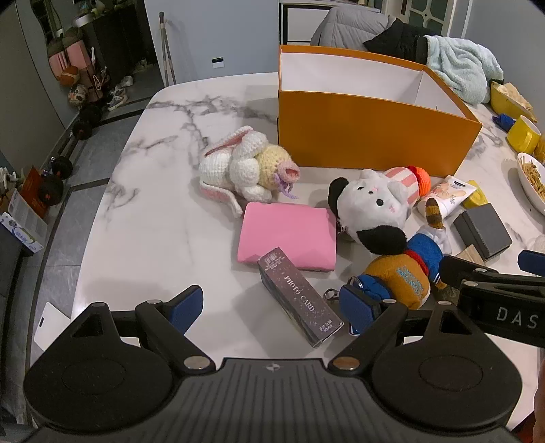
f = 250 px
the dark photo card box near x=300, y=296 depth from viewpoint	0.191 meters.
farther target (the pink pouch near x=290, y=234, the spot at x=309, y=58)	The spot at x=309, y=58.
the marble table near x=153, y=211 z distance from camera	0.312 meters.
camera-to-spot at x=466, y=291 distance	0.084 meters.
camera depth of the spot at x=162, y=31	1.201 meters.
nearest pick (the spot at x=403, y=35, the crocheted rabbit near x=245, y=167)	The crocheted rabbit near x=245, y=167.
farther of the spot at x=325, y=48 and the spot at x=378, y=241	The spot at x=325, y=48.
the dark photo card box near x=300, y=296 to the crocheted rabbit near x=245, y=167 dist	0.145 meters.
